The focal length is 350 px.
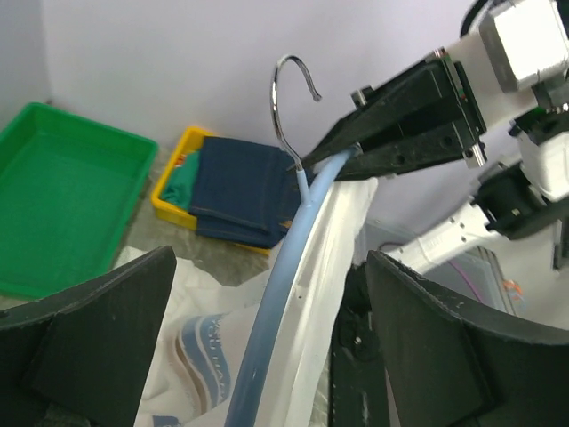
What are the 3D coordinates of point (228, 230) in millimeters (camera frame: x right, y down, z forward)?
(-102, 28, 646)

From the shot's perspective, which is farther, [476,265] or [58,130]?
[476,265]

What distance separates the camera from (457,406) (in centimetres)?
7.2

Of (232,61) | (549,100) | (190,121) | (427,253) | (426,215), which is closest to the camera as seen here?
(549,100)

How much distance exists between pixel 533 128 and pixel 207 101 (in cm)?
61.9

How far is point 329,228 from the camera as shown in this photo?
0.848ft

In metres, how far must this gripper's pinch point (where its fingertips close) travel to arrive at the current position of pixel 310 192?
0.066

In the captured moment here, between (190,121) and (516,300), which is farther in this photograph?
(516,300)

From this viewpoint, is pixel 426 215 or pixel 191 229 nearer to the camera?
pixel 191 229

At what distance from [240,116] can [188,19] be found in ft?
0.703

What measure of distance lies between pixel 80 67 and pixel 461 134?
77.7cm

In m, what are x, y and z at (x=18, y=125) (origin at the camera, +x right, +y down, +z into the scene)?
(-0.479, -0.162, 0.622)

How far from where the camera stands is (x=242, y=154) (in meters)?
0.780

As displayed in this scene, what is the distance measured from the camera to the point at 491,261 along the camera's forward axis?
1.063 metres

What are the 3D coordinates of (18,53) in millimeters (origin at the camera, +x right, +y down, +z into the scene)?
(-477, -291, 620)

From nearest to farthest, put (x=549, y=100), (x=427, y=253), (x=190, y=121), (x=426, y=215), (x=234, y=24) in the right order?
(x=549, y=100), (x=427, y=253), (x=234, y=24), (x=190, y=121), (x=426, y=215)

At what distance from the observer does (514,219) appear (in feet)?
1.643

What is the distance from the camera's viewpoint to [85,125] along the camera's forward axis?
2.261ft

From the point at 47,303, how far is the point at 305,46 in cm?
66.9

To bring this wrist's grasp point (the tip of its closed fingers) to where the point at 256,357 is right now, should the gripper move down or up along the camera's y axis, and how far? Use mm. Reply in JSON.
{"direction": "down", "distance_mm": 41}

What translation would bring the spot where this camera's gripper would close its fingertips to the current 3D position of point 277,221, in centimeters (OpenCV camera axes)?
(-0.6, -0.6, 58.4)

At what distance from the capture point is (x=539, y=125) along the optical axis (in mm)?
290

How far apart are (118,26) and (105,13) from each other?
2.8 centimetres

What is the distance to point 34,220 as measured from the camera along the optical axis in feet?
1.919

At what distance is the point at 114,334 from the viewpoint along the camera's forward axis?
0.318 feet

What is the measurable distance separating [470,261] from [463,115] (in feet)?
3.087

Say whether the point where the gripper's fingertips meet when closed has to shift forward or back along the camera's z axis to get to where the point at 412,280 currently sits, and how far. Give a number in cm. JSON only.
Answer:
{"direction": "back", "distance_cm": 4.5}
